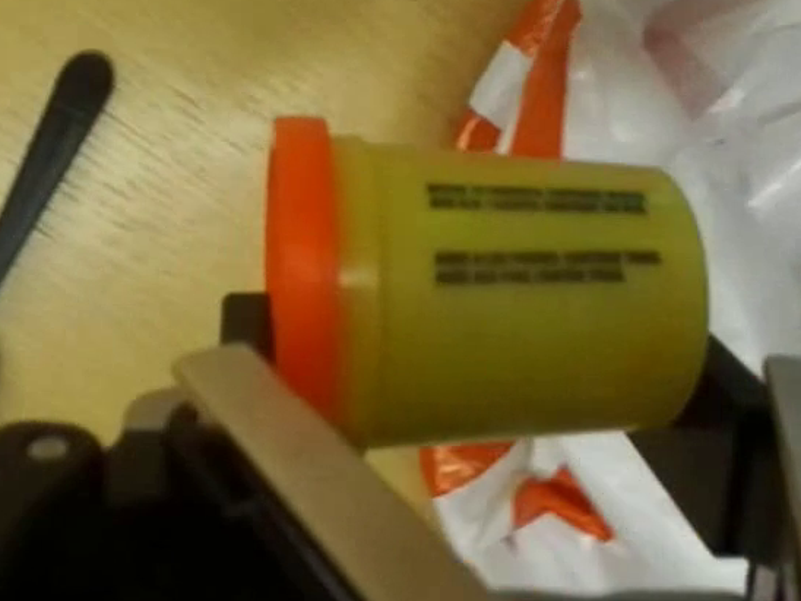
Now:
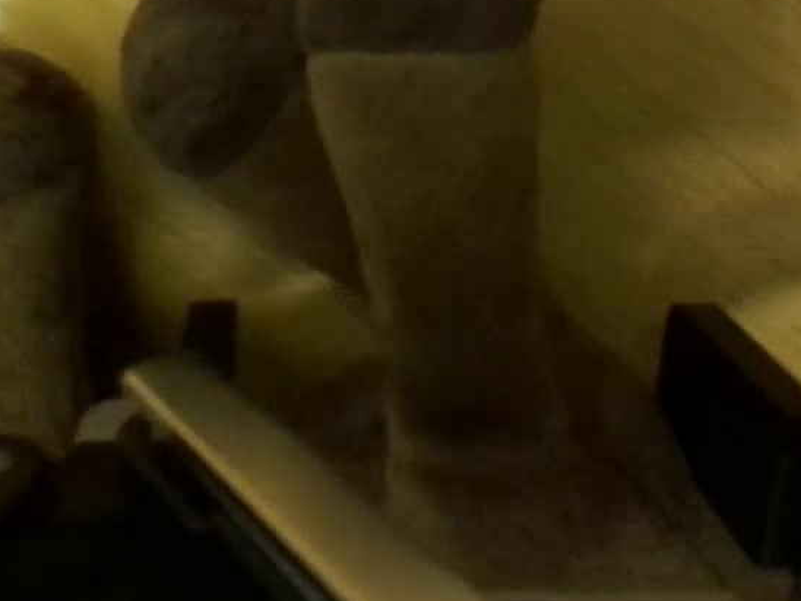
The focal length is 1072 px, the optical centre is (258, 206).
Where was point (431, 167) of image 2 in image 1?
out of view
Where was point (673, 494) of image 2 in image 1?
moved
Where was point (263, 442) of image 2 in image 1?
on the gripper
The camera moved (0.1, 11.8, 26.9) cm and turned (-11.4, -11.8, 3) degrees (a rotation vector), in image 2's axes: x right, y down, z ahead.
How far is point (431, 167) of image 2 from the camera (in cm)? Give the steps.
Match in image 1: out of view, so can't triangulate
Depth: about 14.0 cm
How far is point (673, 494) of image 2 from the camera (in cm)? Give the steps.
Match in image 1: it moved, so can't triangulate
Depth: about 15.6 cm
